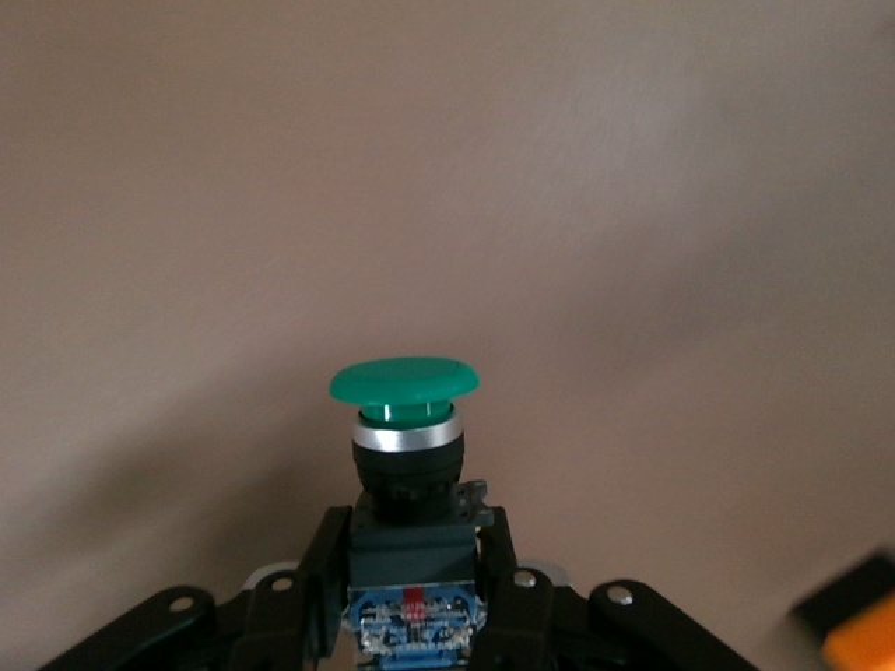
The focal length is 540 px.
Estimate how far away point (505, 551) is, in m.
0.130
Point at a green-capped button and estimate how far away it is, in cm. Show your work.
Location: (406, 392)
Endpoints: (335, 398), (476, 387)
Span in the image = √((476 − 335)² + (398 − 387)²) = 141 px
Physical span ≈ 3.5 cm
Distance from the camera = focal length × physical span / span in the image = 540 × 3.5 / 141 = 13.4 cm
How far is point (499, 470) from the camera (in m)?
0.333
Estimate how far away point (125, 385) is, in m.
0.327
